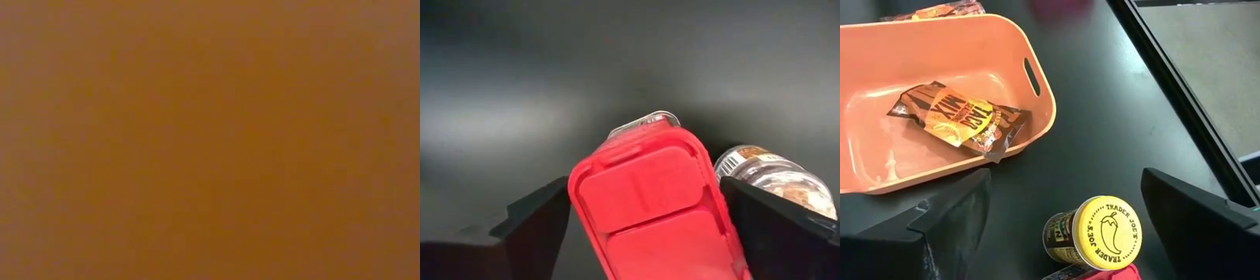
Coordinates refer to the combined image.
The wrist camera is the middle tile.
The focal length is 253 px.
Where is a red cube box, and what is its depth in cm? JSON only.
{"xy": [645, 195], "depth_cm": 7.9}
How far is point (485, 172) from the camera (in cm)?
17.9
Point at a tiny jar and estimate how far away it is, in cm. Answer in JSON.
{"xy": [777, 175], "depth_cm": 10.5}
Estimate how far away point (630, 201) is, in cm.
8.0
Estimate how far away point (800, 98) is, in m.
0.147
